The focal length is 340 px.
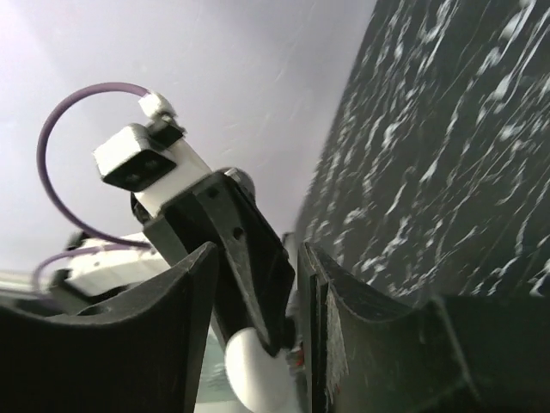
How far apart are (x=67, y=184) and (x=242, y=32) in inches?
20.42

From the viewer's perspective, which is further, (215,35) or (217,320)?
(215,35)

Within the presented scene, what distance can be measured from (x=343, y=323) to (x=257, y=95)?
2.352 feet

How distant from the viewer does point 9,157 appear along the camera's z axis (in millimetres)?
726

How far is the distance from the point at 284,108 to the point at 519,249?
575 mm

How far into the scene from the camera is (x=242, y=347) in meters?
0.20

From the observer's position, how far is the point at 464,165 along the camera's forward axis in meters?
0.34

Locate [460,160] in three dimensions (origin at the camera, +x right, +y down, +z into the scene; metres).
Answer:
(0.189, -0.050, 0.343)

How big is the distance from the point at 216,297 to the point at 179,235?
5.1 cm

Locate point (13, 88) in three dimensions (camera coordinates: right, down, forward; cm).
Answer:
(-52.2, -24.1, 66.5)

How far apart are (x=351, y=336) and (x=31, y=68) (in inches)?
32.50

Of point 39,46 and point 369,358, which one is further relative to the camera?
point 39,46

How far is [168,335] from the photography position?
0.258 feet

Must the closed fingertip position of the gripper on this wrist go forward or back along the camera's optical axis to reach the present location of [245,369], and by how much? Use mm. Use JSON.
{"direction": "forward", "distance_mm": 40}

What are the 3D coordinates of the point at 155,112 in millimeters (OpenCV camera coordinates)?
(-81, -66, 229)

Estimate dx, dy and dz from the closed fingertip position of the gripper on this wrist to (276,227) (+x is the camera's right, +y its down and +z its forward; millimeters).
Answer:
(10, 30, 742)

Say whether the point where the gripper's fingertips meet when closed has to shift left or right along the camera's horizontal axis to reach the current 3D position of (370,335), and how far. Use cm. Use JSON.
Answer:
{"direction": "right", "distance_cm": 2.2}

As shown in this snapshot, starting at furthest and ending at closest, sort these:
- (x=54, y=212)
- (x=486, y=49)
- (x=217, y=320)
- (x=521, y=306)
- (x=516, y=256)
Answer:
(x=54, y=212) → (x=486, y=49) → (x=516, y=256) → (x=217, y=320) → (x=521, y=306)

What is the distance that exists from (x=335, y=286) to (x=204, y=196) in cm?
16.0

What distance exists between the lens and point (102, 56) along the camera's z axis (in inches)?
25.97

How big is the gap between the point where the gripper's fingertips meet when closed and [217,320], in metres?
0.10

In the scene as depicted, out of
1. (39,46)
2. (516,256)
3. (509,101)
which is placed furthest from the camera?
(39,46)

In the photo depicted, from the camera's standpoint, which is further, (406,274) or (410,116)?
(410,116)

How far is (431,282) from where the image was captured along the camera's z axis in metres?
0.35

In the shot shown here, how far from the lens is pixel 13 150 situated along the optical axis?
72.0cm

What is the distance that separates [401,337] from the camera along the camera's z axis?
0.05 metres

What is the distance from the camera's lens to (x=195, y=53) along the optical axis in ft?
2.23
